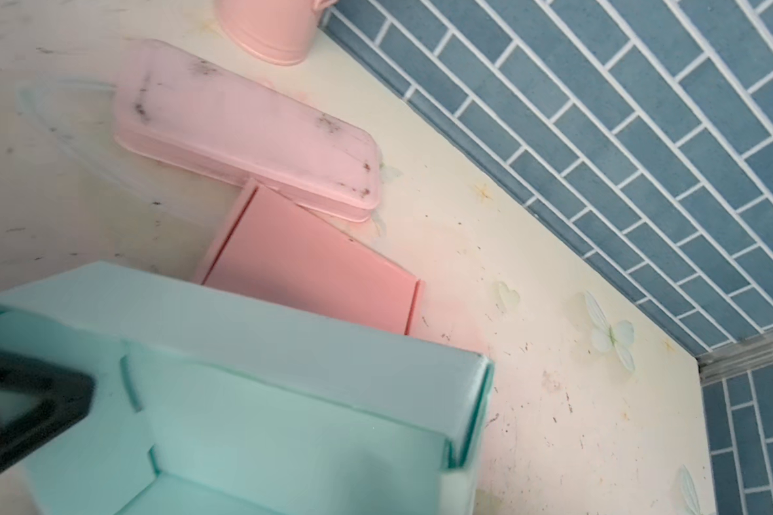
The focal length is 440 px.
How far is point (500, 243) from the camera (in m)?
0.55
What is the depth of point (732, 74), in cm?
47.2
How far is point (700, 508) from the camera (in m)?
0.57
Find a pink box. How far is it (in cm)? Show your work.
Pixel: (279, 256)
Edges: (221, 229), (411, 324)
Span in pixels = sqrt((411 - 221)^2 + (324 - 229)^2) = 212 px
True span: about 15.1 cm
Distance from the camera = focal length * true span / span in pixels = 440 * 15.1 / 212 = 31.3 cm
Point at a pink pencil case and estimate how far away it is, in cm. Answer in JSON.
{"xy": [196, 118], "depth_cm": 33.3}
